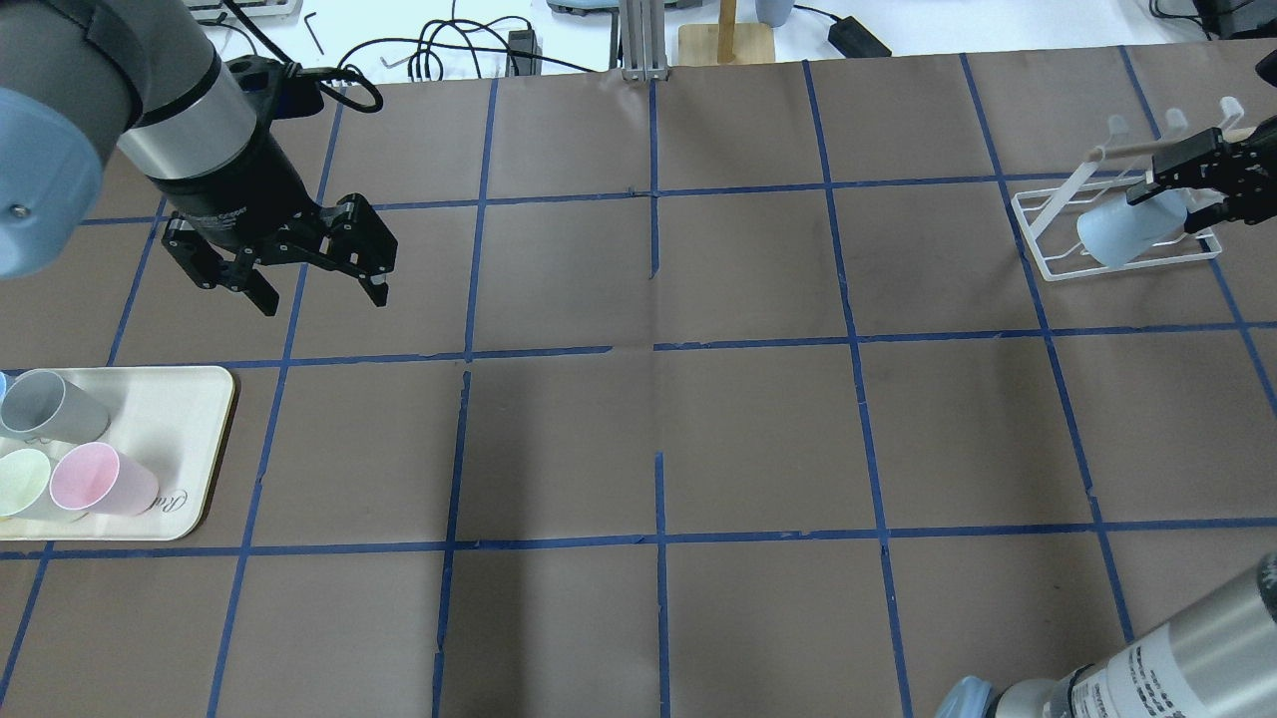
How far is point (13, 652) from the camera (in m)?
0.771
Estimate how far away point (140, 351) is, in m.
0.924
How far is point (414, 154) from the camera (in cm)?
103.8
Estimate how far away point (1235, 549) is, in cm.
74.9
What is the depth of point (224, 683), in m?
0.747
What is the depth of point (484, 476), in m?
0.828
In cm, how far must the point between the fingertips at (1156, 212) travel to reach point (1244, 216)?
7.7
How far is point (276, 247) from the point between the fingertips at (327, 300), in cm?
9.1
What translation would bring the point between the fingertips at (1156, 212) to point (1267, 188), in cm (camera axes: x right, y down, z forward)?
4.3, -0.5, -8.9
